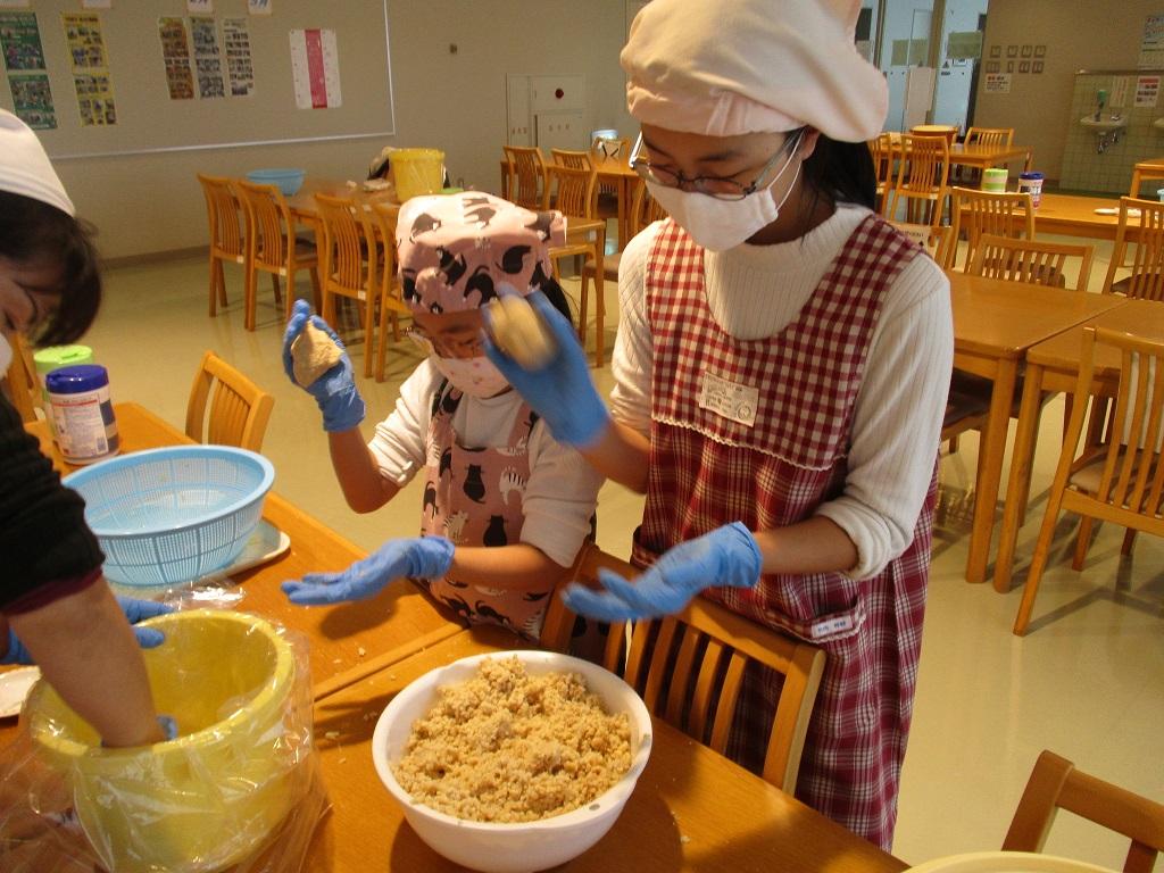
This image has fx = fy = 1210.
I need the depth offset of the white face mask at (723, 213) relative to the spot at pixel (18, 584), please. Measure in millimeters. A rough figure will do. -> Compared with the spot at pixel (18, 584), the white face mask at (723, 213) is farther from the lens by 287 mm.
How far is the blue latex glove at (674, 578) from me, looking through this camera? Measure in millimeters. A rough figure will do. -> The distance from the camera to the blue latex glove at (674, 578) is 1179 mm.
Find the distance between the jar with blue lid at (83, 414) and the camera. Measure in millimeters. A rough figure will do. -> The depth of the jar with blue lid at (83, 414) is 1765 mm.
How far do you reckon the blue latex glove at (674, 578) is from the jar with blue lid at (83, 414)? Measure in millimeters. A rough figure will do. -> Between the blue latex glove at (674, 578) and the jar with blue lid at (83, 414), the distance is 1019 mm.
distance camera the spot at pixel (826, 550)
Measure in millimeters. A rough figure will do. -> The spot at pixel (826, 550) has a depth from the camera of 1225 mm.
What distance separates the spot at pixel (646, 604) from the camera? Measure in millimeters. A rough figure will do. -> By my estimate, the spot at pixel (646, 604) is 1169 mm from the camera.
Based on this photo, what's the distance between the white face mask at (723, 213) and the spot at pixel (712, 118)? Measure in millimeters. A rough figure will do. -> Taking depth into account, the white face mask at (723, 213) and the spot at pixel (712, 118) are 108 mm apart.
